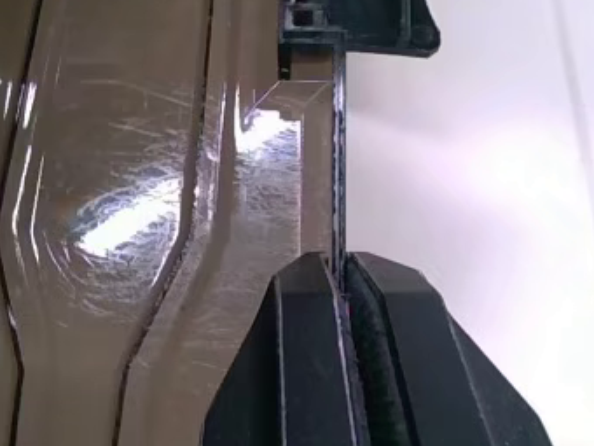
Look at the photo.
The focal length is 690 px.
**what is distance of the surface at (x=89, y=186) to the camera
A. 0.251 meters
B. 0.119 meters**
B

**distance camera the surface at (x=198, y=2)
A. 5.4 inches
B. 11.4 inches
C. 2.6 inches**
A

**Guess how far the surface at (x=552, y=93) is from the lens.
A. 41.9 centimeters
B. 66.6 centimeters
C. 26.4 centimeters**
C

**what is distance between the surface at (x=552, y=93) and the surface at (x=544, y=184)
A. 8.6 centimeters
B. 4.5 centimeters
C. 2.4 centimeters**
B

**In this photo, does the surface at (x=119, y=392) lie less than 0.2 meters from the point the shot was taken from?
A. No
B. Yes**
B

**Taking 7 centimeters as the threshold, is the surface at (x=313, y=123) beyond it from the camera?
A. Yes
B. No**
A

